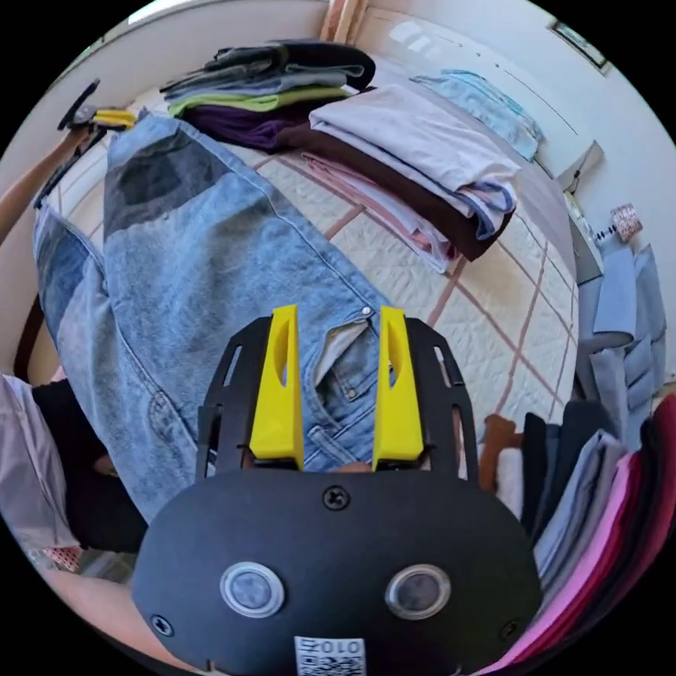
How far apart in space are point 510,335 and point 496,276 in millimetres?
129

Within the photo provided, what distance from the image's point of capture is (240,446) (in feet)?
0.202

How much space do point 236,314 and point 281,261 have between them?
0.089 m

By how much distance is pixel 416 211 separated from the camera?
0.867 feet

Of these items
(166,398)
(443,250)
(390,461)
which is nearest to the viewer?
(390,461)

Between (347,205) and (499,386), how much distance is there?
16.66 inches

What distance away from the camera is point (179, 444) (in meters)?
0.200

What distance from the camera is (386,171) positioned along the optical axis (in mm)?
247

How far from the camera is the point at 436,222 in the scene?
0.260m

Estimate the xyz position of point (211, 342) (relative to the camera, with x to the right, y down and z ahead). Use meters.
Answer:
(-0.146, 0.005, 0.225)

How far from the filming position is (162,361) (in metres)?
0.213

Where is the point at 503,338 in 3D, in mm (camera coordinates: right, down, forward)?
(323, 1, 349)

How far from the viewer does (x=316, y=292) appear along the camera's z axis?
260 millimetres

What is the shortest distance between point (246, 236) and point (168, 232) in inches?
5.36

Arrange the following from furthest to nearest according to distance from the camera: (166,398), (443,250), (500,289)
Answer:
(500,289) > (443,250) > (166,398)

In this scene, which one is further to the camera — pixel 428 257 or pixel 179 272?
pixel 428 257

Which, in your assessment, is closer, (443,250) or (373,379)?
(373,379)

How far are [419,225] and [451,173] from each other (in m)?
0.108

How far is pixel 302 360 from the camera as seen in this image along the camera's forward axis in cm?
23.6

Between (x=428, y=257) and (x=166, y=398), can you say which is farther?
(x=428, y=257)

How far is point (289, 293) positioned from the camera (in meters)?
0.256

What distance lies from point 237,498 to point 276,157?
0.507m

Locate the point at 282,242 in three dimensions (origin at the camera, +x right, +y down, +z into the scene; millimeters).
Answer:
(-75, -127, 269)
